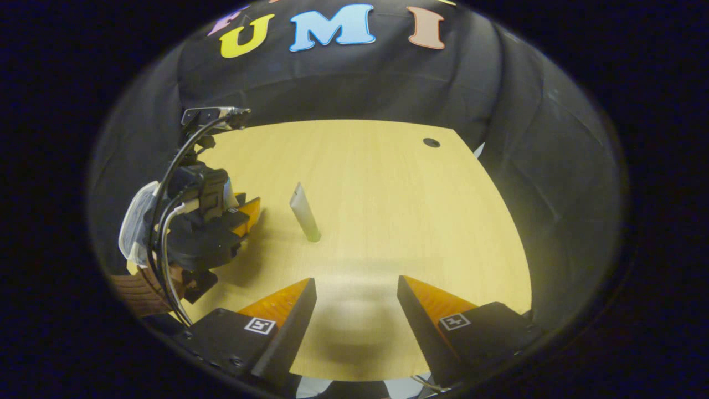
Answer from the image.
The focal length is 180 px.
Q1. Compute the depth of the tube in camera coordinates. Tell me briefly.
A1. The tube is at a depth of 211 millimeters.

Q2. So how far is the light wooden table at (388, 194) from the spot at (487, 285)? Use a full sentence.
A2. The vector from the light wooden table at (388, 194) to the spot at (487, 285) has a length of 257 millimeters.

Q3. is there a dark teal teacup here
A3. no

